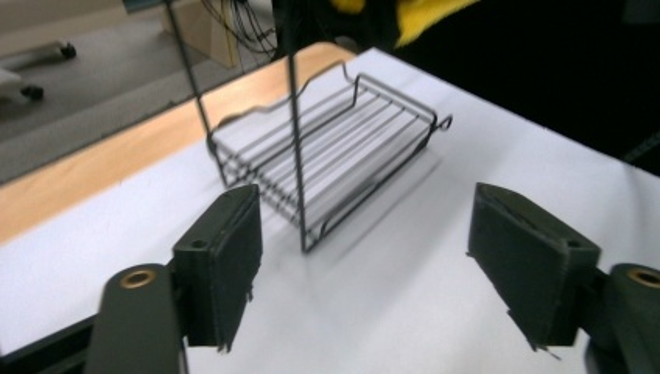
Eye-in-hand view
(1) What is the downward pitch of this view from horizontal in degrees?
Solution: 48
